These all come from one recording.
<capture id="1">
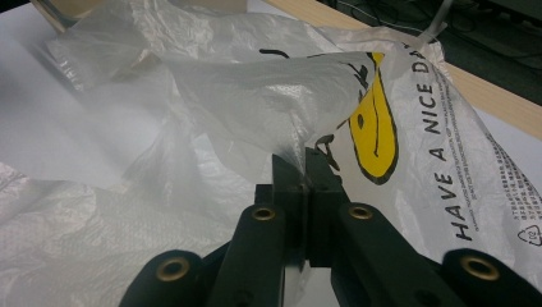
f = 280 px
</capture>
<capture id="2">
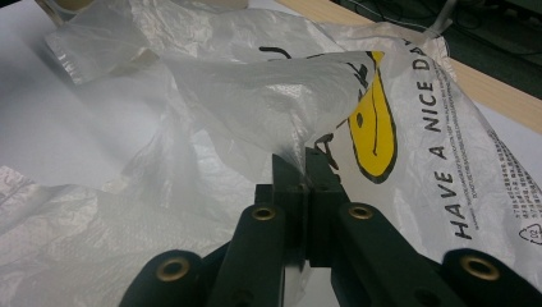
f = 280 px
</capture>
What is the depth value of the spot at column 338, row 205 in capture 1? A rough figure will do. roughly 0.08 m
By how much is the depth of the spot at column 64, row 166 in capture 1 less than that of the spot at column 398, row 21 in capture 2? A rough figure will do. 1.22 m
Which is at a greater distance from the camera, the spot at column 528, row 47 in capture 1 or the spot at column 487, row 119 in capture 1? the spot at column 528, row 47 in capture 1
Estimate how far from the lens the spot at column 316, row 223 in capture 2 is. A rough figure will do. roughly 0.08 m
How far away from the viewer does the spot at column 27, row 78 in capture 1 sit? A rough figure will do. roughly 0.35 m
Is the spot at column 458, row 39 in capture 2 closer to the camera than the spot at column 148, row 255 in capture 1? no
